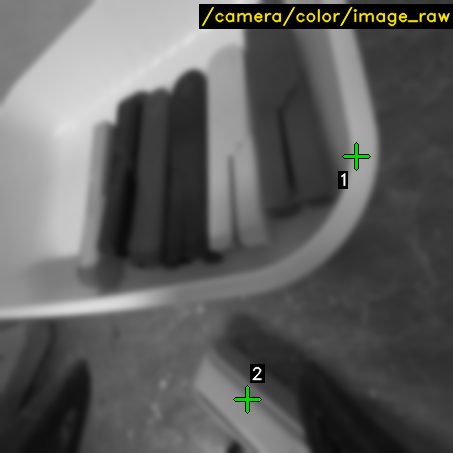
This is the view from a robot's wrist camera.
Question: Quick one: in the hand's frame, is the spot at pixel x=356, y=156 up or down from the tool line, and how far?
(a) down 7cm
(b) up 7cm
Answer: b

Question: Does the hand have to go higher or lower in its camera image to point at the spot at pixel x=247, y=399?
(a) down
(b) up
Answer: a

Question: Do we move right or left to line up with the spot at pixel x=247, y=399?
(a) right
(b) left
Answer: a

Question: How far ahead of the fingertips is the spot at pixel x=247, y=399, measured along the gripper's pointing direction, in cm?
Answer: 2cm.

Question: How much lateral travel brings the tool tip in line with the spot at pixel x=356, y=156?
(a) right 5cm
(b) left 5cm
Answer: a

